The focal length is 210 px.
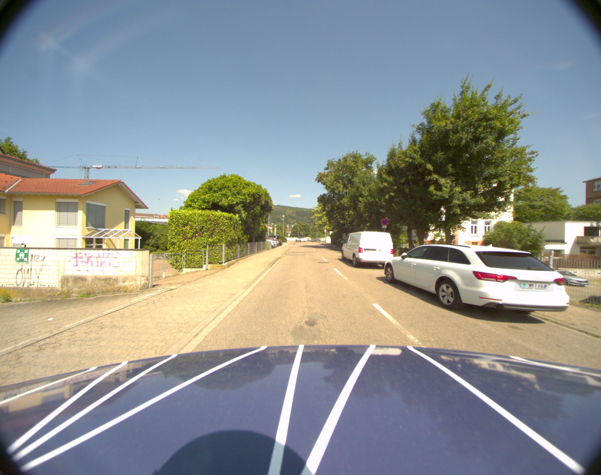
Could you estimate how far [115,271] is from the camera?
596 cm

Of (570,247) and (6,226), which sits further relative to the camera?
(570,247)

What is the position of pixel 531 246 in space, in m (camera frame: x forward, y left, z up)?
(27.35, -29.72, -0.84)

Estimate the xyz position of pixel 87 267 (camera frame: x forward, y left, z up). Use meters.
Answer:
(5.95, 6.04, -0.77)

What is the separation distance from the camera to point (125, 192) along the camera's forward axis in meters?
22.7

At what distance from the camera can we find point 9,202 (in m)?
18.3

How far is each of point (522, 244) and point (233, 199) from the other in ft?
119

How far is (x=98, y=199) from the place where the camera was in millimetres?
20008

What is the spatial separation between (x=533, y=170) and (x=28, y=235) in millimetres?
35422

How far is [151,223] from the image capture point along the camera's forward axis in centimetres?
2990

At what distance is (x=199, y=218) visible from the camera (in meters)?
10.1

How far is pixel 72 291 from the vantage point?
5912 millimetres

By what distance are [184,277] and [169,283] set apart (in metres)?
1.58

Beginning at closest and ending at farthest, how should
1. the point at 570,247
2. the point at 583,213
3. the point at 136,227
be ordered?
the point at 136,227 < the point at 570,247 < the point at 583,213

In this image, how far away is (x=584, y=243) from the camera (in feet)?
90.6

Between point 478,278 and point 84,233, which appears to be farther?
point 84,233

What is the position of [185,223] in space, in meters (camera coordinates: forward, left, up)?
(10.02, 5.54, 0.75)

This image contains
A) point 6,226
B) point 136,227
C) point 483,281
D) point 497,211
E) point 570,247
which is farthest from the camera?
point 570,247

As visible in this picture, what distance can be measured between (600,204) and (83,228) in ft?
271

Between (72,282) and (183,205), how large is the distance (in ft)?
25.4

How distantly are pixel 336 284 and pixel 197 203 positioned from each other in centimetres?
903

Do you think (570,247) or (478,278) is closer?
(478,278)

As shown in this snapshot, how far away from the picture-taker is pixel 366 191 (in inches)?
892
